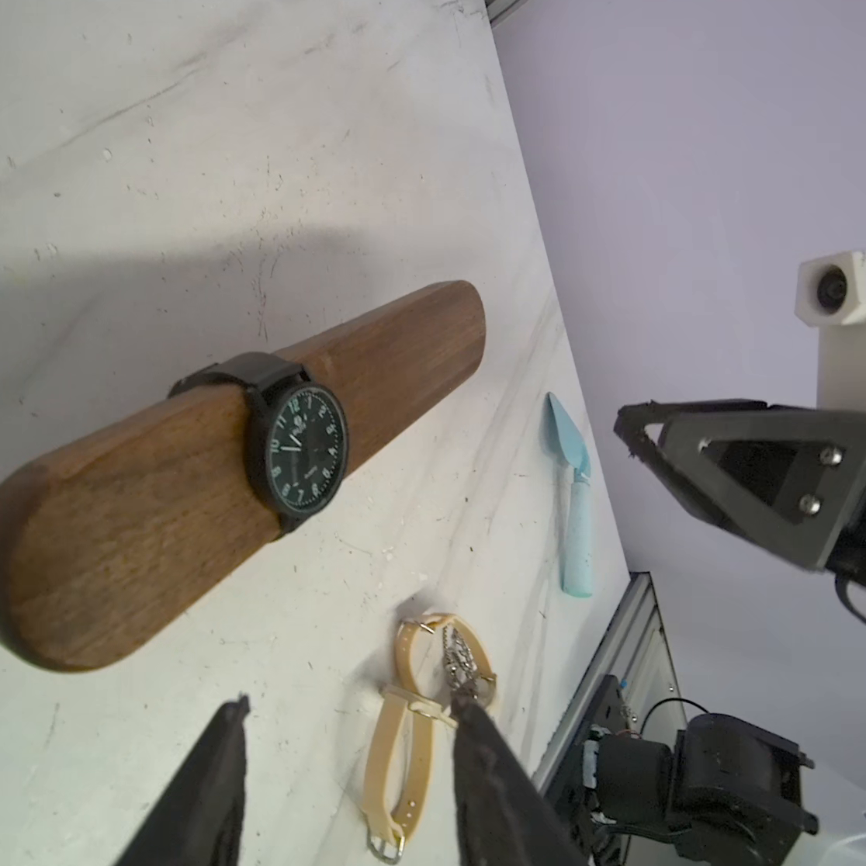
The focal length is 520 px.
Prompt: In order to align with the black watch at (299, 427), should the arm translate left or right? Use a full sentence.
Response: Measured against the claw, the black watch at (299, 427) lies left.

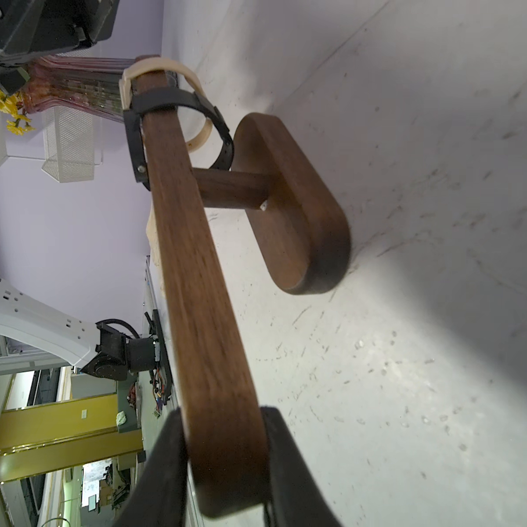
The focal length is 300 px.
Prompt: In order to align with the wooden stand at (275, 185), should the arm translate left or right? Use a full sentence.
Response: Measured against the claw, the wooden stand at (275, 185) lies right.

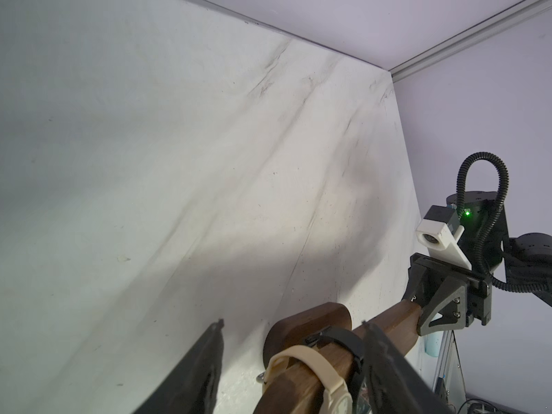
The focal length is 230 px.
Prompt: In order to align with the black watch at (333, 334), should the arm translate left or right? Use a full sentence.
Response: Measured against the claw, the black watch at (333, 334) lies right.

